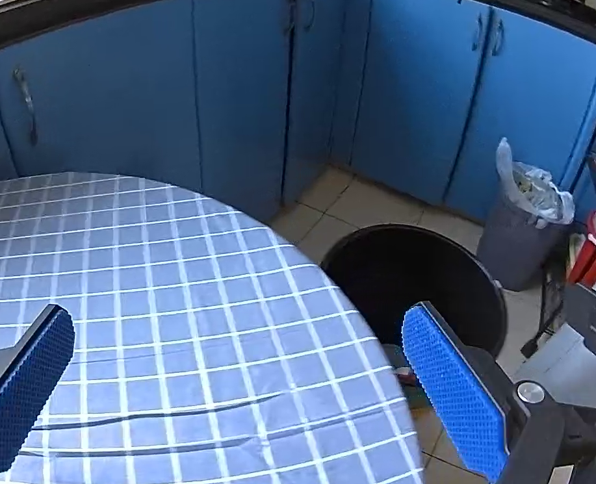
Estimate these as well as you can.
(1) Give the 3D distance separating point [136, 29] and point [141, 247].
A) 20.5 cm B) 138.6 cm C) 73.3 cm D) 38.8 cm
Solution: D
(2) between point [136, 29] and point [189, 471] which is further from camera
A) point [136, 29] B) point [189, 471]
Solution: A
(3) Roughly how far is point [528, 392] from point [189, 471] in the actual scene?
A) 72.5 cm B) 37.6 cm C) 19.5 cm D) 10.1 cm
Solution: C
(4) Of point [383, 164] and point [528, 392], which sits deeper in the scene?
A) point [528, 392] B) point [383, 164]
Solution: B
(5) Compute the depth of point [98, 191] in camera coordinates.
A) 17.4 cm B) 37.2 cm
Solution: B
(6) I'd like the distance from the camera to point [154, 442].
A) 12.3 cm B) 35.6 cm C) 20.9 cm
Solution: C
(7) Need depth of point [141, 247] from the camera.
A) 32.6 cm B) 65.0 cm C) 129.9 cm
Solution: A
